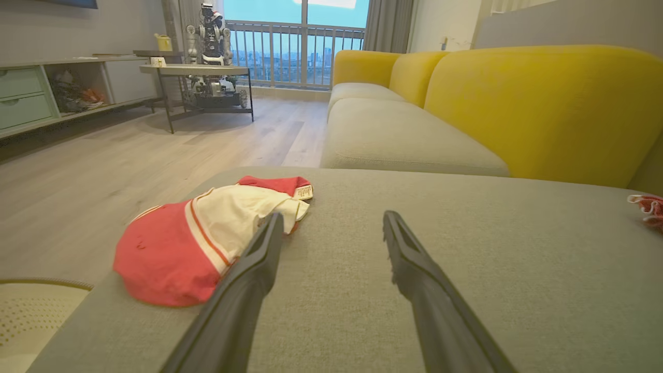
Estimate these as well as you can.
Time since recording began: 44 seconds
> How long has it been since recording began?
It has been 44 seconds since recording began.
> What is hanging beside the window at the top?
A grey curtain
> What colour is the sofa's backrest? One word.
Yellow
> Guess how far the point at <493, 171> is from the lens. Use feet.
2.4 ft.
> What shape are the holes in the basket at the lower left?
The holes are small and round.
